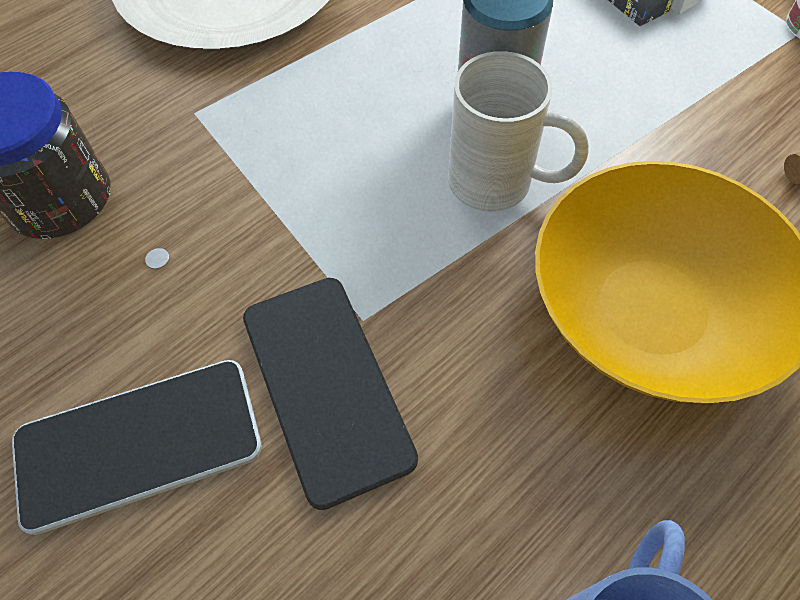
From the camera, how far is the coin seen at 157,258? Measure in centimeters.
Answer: ~53.9 cm
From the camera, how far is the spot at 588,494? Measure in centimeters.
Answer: ~44.7 cm
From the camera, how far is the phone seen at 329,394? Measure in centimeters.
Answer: ~47.5 cm
